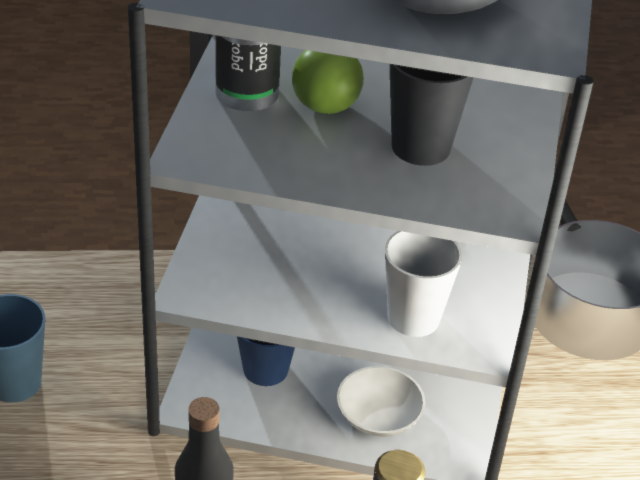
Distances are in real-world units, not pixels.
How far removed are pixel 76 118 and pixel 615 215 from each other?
1337 mm

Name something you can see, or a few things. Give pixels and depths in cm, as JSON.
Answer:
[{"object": "bowl", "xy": [381, 400], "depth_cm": 154.9}, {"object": "pot", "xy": [595, 278], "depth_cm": 175.9}]

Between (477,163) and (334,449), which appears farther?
(334,449)

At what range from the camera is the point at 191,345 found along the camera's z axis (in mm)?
1604

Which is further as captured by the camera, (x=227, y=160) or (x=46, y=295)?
(x=46, y=295)

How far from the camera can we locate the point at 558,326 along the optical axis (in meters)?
1.640

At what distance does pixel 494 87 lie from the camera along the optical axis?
140.6 cm

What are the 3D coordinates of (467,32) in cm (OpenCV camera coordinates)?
(13.1, -18.4, 113.5)

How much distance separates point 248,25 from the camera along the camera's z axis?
1123mm

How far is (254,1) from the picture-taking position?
1153mm

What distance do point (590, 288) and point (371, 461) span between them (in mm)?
447

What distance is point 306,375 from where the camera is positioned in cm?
157.7

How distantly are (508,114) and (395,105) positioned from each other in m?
0.168

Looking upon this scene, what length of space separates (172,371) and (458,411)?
356mm

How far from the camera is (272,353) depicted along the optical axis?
150.8 centimetres

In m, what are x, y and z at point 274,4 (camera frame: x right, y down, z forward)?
(-0.041, -0.212, 1.151)

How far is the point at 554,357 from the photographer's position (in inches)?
64.85

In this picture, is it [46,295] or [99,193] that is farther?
[99,193]
